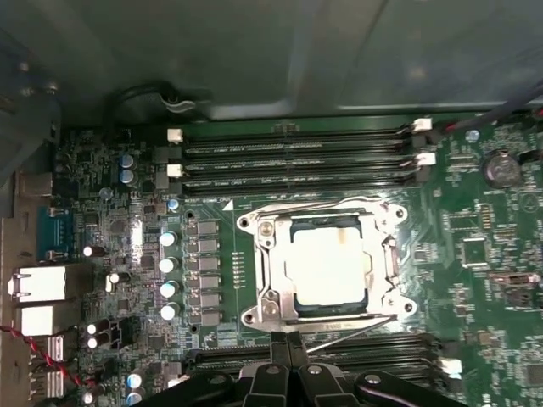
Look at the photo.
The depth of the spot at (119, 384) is 0.19 m.
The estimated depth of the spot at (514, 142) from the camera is 0.21 m.
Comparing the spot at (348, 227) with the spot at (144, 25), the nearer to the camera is the spot at (144, 25).
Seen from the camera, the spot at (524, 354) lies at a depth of 0.20 m.
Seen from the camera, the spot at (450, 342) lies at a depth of 0.18 m.
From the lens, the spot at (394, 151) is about 0.20 m away.
